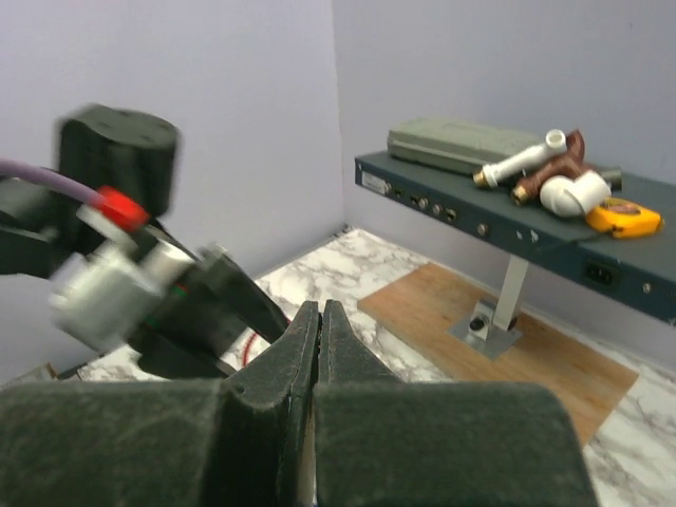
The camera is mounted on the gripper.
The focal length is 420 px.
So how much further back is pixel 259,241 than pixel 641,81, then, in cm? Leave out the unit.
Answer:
42.1
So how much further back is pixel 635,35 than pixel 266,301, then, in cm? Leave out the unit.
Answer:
27.0
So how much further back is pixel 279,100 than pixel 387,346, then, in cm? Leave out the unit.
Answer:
12.5
